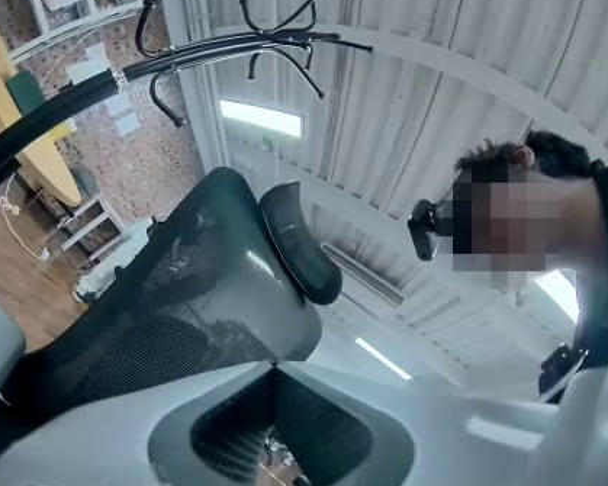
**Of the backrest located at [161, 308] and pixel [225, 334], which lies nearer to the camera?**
The backrest located at [161, 308] is closest.

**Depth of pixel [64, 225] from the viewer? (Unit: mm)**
It's about 1701 mm away.

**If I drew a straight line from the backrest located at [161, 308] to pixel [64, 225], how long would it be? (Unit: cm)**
approx 302.0 cm

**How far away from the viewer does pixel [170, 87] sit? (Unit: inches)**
Maybe 83.5 in.

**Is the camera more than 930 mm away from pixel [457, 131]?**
Yes.

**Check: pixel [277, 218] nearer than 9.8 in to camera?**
No.

